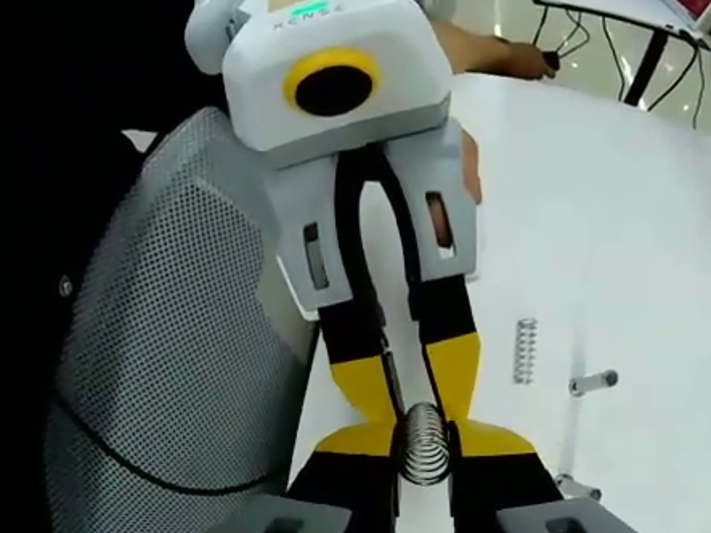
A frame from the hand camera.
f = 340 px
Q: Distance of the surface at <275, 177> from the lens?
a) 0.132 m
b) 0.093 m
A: a
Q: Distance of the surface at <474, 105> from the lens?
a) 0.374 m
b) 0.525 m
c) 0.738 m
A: a
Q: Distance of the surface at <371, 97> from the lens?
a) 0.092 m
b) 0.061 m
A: a
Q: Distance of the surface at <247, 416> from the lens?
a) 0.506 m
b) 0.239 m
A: b
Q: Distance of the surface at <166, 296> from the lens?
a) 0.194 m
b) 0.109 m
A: a
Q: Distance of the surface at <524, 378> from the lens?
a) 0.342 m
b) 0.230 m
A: b
